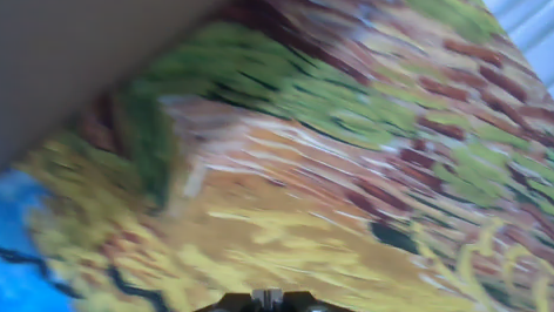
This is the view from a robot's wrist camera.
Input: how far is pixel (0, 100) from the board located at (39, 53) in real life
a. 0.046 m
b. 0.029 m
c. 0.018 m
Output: a
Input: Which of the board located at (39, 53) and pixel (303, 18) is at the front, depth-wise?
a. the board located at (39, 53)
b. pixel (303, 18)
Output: a
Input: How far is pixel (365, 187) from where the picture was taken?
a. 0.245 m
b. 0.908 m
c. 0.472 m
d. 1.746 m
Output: c
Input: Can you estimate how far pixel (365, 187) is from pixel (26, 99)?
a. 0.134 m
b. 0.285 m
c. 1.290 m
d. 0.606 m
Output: b
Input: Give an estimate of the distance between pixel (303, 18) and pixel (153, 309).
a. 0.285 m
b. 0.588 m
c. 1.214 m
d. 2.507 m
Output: a
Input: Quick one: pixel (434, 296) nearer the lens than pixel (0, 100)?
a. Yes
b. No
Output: b
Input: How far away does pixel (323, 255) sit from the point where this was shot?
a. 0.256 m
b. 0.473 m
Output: b
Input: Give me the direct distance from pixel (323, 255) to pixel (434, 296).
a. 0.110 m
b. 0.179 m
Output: a
